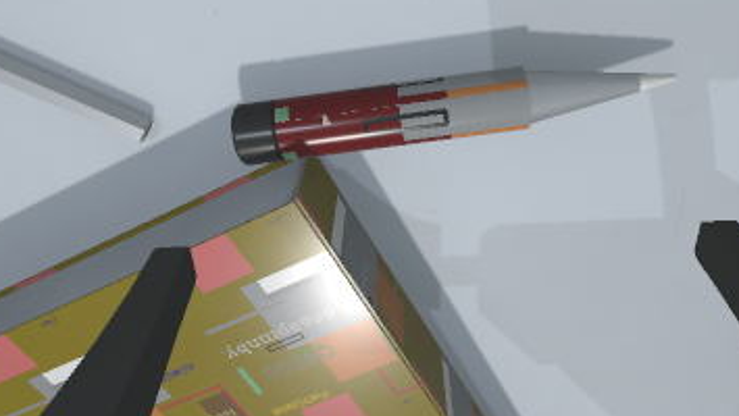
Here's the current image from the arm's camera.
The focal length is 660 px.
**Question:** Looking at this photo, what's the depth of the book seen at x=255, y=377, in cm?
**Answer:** The camera is 20.2 cm from the book seen at x=255, y=377.

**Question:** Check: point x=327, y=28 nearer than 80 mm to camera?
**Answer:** nope

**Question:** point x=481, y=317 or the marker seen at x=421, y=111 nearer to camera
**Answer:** The marker seen at x=421, y=111 is the nearer one.

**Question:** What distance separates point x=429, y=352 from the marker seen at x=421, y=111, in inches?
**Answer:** That's roughly 3.5 in.

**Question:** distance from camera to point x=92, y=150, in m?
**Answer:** 0.198 m.

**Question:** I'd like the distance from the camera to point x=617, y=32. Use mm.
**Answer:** Maybe 174 mm.

